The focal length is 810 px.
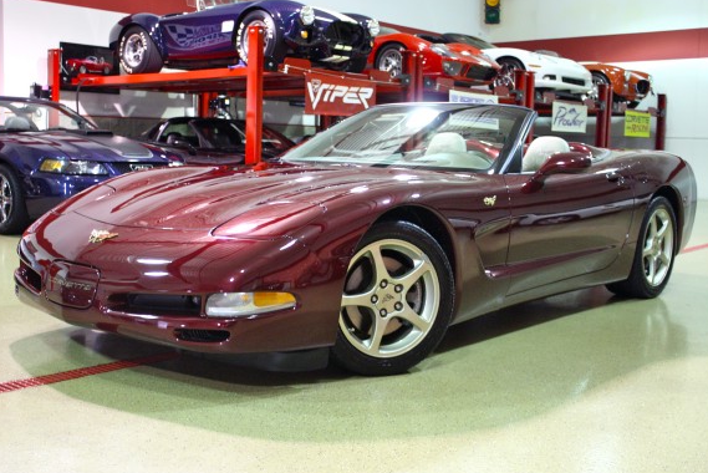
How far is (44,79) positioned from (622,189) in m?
8.60

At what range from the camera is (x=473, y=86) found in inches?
429

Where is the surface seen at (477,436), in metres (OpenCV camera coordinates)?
(0.35, 0.57, 2.31)

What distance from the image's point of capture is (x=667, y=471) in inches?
82.7

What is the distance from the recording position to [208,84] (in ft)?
32.5

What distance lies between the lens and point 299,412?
97.4 inches

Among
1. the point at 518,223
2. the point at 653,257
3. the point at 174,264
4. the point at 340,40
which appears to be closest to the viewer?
the point at 174,264

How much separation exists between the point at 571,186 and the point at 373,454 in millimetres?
2002

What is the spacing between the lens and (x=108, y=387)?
8.73ft

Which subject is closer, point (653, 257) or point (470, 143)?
point (470, 143)

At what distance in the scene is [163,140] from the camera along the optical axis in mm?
8760

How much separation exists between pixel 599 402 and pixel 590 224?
133cm

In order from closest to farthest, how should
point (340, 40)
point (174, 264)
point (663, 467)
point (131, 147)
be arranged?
point (663, 467) < point (174, 264) < point (131, 147) < point (340, 40)

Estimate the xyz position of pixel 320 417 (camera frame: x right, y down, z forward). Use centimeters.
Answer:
(-10, 54, 243)

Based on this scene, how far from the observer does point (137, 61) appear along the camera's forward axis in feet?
30.8

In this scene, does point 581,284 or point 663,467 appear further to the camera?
point 581,284

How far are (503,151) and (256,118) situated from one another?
4.32m

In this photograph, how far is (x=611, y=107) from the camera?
13435 millimetres

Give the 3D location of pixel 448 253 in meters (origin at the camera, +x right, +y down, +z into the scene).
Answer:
(0.36, 0.06, 3.07)

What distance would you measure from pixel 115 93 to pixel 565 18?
9830mm

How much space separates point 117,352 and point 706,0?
14787mm

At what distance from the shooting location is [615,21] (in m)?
16.2

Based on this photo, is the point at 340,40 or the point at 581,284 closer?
the point at 581,284
